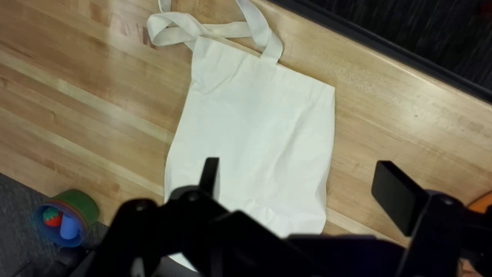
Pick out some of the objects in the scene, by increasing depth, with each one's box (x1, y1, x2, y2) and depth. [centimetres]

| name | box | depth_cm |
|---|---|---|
| white tote bag | [147, 0, 334, 237] | 41.5 |
| blue plastic object | [60, 214, 80, 240] | 61.1 |
| red toy strawberry | [43, 207, 63, 227] | 61.9 |

